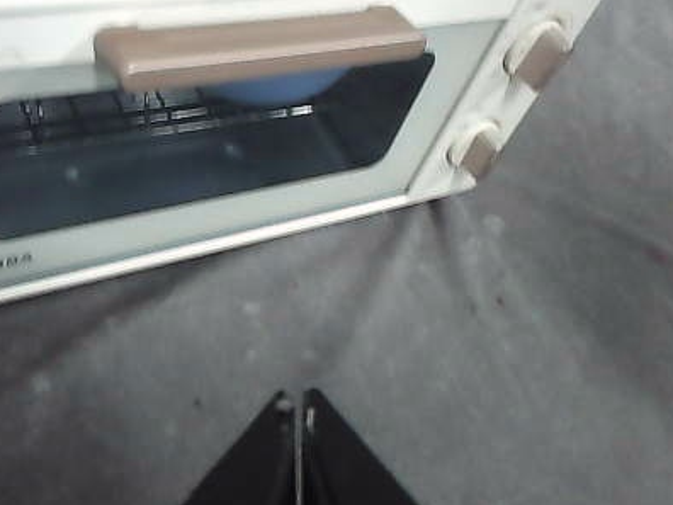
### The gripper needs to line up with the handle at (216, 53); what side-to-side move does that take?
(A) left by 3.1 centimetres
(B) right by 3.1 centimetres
(A) left by 3.1 centimetres

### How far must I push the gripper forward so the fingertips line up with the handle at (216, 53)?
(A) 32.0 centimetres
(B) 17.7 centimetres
(B) 17.7 centimetres

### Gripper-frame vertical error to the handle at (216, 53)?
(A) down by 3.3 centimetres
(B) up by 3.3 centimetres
(B) up by 3.3 centimetres

